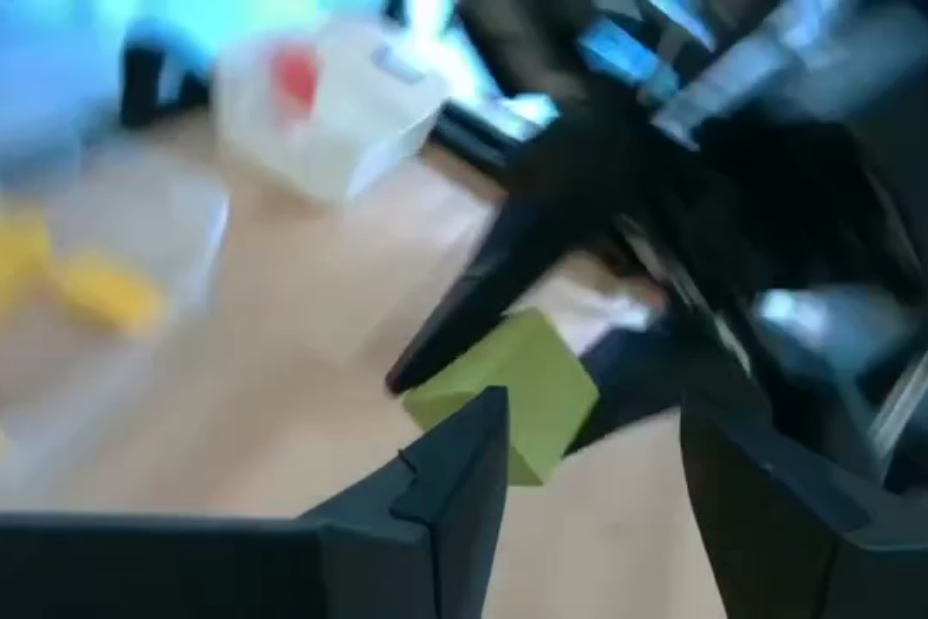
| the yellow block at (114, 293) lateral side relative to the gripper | Left |
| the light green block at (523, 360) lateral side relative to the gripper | Left |
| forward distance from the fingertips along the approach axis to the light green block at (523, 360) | 2.9 centimetres |
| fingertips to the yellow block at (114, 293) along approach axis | 21.8 centimetres |
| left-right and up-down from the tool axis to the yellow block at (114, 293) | Left by 26.7 centimetres, then down by 4.5 centimetres |
